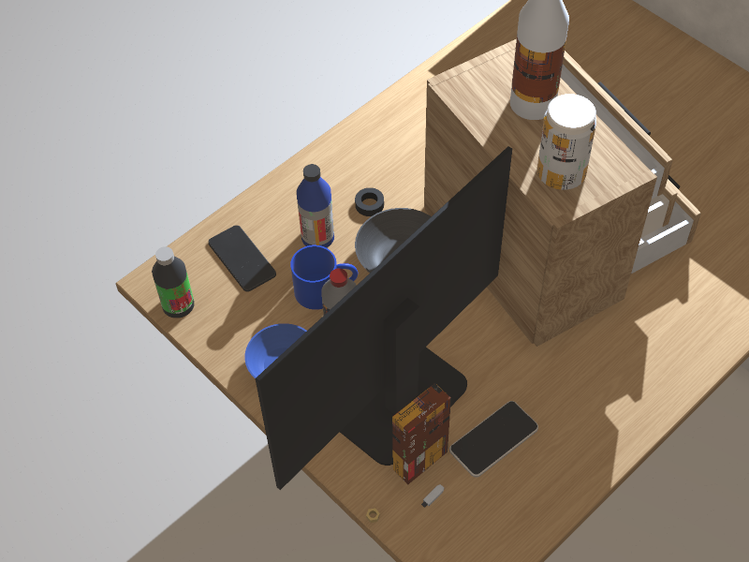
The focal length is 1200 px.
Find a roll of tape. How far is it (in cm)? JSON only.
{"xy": [369, 195], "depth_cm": 228.7}
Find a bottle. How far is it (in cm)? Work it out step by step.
Position in the image: (315, 208)
Opposite edges: (298, 207), (332, 204)
Size in pixels = sqrt((332 - 298)^2 + (207 - 204)^2) = 34 px
True size: about 6.0 cm
Depth = focal length * true size / size in pixels = 1200 * 6.0 / 34 = 211.8 cm
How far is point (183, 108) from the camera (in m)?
3.665
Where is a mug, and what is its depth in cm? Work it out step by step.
Position in the image: (314, 273)
Opposite edges: (294, 293), (335, 257)
Size in pixels = sqrt((335 - 294)^2 + (293 - 257)^2) = 55 px
True size: about 9.7 cm
Depth = focal length * true size / size in pixels = 1200 * 9.7 / 55 = 211.6 cm
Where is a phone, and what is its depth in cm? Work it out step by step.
Position in the image: (242, 258)
Opposite edges: (228, 268), (256, 247)
Size in pixels = sqrt((256 - 228)^2 + (268 - 247)^2) = 35 px
True size: about 6.7 cm
Depth = focal length * true size / size in pixels = 1200 * 6.7 / 35 = 229.7 cm
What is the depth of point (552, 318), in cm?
204.9
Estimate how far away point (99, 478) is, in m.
2.957
